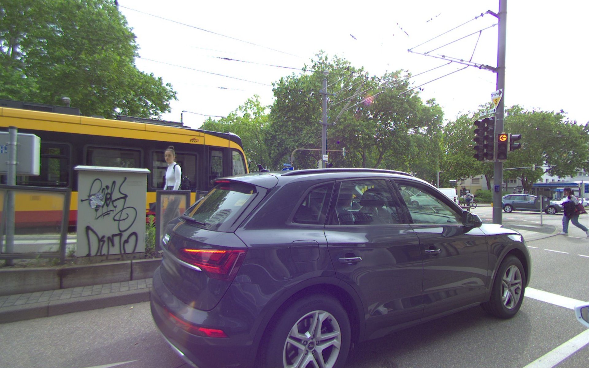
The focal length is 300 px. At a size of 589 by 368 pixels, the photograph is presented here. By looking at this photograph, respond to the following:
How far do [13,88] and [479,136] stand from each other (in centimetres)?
2636

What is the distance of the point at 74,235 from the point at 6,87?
2281cm

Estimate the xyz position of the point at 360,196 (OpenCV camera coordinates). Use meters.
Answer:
(0.65, 0.10, 3.09)

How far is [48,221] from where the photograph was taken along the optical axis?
8.40 metres

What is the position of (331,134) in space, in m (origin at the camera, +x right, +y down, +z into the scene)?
(4.19, -6.06, 36.89)

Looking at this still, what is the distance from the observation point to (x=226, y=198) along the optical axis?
303cm

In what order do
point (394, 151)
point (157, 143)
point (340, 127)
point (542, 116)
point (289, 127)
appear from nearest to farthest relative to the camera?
1. point (157, 143)
2. point (340, 127)
3. point (394, 151)
4. point (289, 127)
5. point (542, 116)

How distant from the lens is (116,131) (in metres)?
9.15

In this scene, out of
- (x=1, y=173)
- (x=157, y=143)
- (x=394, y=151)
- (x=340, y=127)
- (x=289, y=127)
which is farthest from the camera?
(x=289, y=127)

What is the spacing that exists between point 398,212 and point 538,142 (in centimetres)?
7322

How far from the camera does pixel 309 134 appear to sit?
1691 inches

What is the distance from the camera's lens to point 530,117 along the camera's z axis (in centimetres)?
5895

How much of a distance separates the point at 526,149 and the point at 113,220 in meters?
75.0

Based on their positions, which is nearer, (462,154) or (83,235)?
(83,235)

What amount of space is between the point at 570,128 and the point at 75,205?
77.9 m

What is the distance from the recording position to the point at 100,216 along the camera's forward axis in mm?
4039

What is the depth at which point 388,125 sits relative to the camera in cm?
3699

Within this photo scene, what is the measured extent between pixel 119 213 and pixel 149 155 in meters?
6.20

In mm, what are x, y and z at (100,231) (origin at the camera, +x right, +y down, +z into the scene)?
(-2626, 584, 4035)

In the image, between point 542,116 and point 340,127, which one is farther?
point 542,116

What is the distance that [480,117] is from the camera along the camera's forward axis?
1017cm

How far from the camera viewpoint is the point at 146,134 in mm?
9570

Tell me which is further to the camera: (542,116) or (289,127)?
(542,116)
